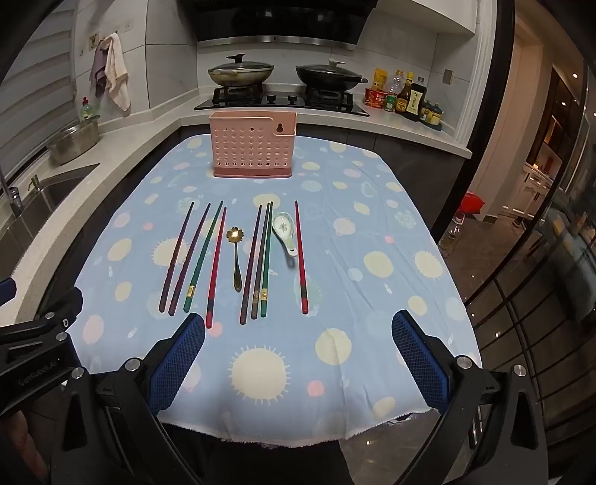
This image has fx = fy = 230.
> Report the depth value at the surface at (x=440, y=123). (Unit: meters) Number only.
0.965
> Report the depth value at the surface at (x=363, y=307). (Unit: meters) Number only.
0.301
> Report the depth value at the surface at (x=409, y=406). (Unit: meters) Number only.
0.208
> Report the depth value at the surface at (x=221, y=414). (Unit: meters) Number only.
0.191
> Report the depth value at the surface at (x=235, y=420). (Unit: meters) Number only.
0.190
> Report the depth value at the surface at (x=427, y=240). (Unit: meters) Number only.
0.419
